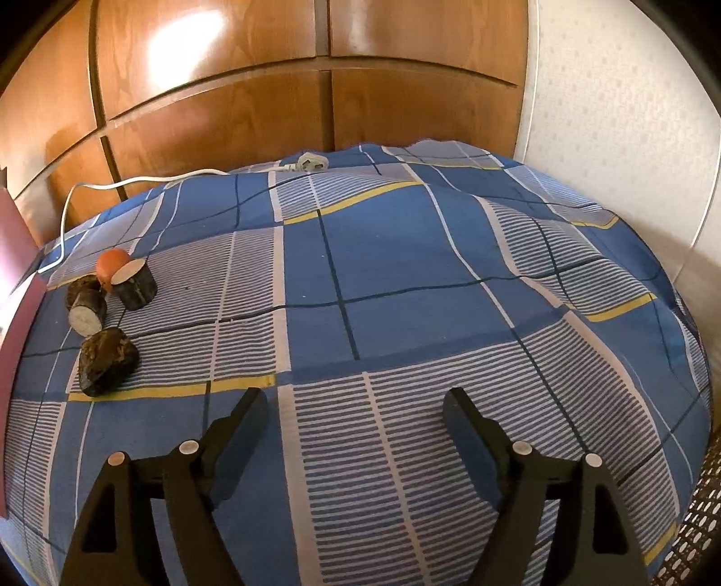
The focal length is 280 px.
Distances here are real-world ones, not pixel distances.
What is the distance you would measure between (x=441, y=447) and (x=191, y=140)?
476 millimetres

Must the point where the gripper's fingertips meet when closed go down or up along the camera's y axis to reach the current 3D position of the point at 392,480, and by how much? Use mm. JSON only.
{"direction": "down", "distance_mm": 26}

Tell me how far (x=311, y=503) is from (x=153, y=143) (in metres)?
0.494

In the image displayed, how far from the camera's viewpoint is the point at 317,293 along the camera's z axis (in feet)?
0.534

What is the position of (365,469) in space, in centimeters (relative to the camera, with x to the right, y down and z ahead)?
(0.4, 5.9, 9.4)

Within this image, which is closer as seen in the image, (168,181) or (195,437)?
(195,437)

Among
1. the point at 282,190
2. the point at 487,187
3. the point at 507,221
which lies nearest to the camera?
the point at 507,221

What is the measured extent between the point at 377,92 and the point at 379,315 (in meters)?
0.383

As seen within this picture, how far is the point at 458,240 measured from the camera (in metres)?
0.194

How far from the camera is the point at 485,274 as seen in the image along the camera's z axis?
174mm

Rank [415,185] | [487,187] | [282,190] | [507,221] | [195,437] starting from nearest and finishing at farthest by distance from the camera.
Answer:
[195,437] → [507,221] → [415,185] → [282,190] → [487,187]

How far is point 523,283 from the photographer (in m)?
0.165

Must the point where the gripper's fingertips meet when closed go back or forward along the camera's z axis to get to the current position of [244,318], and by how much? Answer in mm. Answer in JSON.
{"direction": "forward", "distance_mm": 21}

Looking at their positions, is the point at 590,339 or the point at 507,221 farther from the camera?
the point at 507,221

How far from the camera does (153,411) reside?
0.352 feet

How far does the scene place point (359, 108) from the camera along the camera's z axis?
342 mm

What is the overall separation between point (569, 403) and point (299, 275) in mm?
175

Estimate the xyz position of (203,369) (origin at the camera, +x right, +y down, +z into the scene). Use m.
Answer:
(-0.078, 0.029, 0.126)

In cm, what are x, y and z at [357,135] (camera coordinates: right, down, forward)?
(0.5, -28.3, 37.6)

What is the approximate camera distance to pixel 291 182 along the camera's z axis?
0.758 ft

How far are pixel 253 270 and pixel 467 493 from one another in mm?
178

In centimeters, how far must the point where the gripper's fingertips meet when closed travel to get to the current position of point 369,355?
1.8

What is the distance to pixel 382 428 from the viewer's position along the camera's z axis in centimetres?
10.6

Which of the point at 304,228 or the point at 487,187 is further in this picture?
the point at 487,187

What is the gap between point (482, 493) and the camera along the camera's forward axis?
0.207 feet

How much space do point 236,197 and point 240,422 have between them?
9.36 inches

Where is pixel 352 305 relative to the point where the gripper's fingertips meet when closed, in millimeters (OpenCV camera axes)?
(-2, -41, 26)
